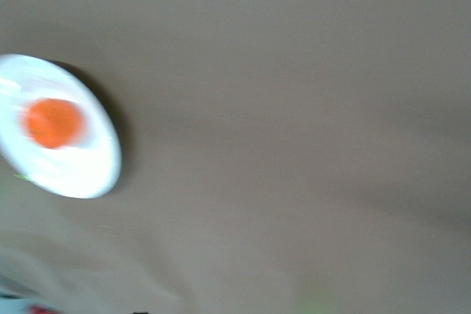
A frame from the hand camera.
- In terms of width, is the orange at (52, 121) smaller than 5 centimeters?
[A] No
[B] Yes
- A
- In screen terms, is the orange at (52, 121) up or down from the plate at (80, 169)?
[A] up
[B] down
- A
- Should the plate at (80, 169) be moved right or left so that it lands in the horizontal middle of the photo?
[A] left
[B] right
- B
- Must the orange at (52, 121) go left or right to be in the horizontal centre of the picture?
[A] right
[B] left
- A
